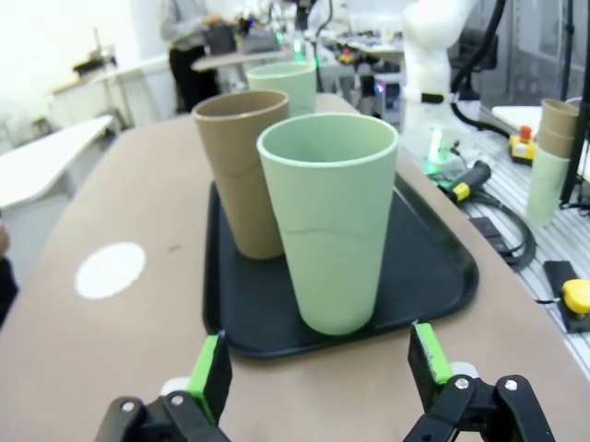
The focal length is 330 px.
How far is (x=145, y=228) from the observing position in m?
0.430

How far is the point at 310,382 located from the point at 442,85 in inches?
28.03

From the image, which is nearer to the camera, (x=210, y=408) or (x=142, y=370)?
(x=210, y=408)

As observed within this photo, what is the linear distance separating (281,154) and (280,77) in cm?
18.3

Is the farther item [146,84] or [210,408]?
[146,84]

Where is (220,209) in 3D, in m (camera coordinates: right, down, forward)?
(-0.098, -0.023, 0.444)

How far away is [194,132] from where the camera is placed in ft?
2.367

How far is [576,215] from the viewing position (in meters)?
0.573

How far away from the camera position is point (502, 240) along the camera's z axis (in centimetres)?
52.5

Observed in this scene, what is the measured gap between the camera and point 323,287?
23.1 cm

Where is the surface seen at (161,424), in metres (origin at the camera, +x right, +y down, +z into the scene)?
(-0.038, 0.057, 0.080)

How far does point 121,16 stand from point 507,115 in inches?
139.44

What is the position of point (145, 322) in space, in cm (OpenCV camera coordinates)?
(-14.6, 9.4, 30.0)

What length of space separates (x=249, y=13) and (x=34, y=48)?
145.33 inches

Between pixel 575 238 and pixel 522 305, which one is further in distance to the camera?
pixel 575 238

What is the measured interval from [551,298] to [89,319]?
0.640m

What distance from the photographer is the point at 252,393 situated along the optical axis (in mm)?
235

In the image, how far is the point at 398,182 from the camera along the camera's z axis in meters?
0.442

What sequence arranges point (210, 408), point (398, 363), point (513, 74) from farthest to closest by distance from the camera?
point (513, 74) > point (398, 363) > point (210, 408)

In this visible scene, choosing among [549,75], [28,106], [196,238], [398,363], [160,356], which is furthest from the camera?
[28,106]

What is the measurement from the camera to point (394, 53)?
2032mm

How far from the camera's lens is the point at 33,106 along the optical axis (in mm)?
3590

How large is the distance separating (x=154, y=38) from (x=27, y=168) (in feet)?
10.833
